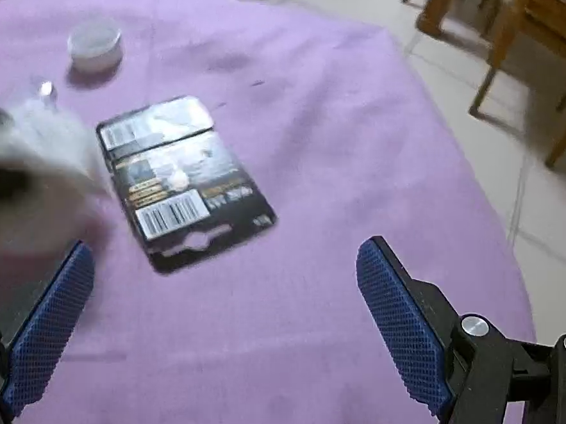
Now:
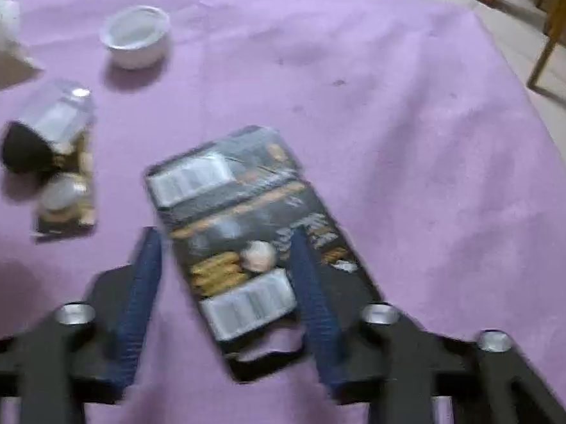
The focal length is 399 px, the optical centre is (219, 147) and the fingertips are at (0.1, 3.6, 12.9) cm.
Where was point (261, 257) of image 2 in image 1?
[180, 180]
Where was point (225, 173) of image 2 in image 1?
[156, 127]
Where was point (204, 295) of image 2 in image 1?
[136, 207]
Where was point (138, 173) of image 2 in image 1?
[92, 128]
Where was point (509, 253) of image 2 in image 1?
[396, 209]
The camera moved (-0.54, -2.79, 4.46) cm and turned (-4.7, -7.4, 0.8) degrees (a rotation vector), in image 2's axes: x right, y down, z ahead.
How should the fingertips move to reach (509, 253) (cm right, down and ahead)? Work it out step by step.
Same point in image 1: (396, 209)
Lens distortion: too large to triangulate
Depth ≈ 12.4 cm
Right of the camera ≈ 11.6 cm
Down from the camera ≈ 4.3 cm
Offset = (right, down, depth) − fingertips = (11.6, 4.3, 12.4) − (0.1, 3.6, 12.9) = (11.5, 0.7, -0.5) cm
If I closed now, would that point be between the fingertips? no
